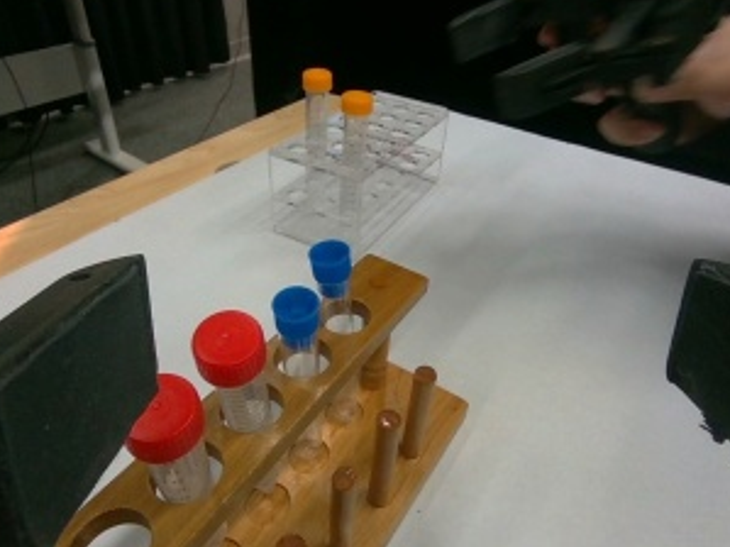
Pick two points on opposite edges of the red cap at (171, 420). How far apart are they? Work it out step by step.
Physical size: about 2.1 cm
Edges: (150, 462), (191, 385)
Size in pixels = sqrt((191 - 150)^2 + (462 - 385)^2) = 87 px
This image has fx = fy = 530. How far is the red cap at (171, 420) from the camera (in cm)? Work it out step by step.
Distance = focal length * physical size / size in pixels = 530 * 2.1 / 87 = 12.8 cm
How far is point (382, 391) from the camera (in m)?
0.288
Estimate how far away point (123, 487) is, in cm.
16.4
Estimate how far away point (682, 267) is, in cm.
41.4
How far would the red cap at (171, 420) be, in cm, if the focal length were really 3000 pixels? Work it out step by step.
Distance = focal length * physical size / size in pixels = 3000 * 2.1 / 87 = 72.4 cm
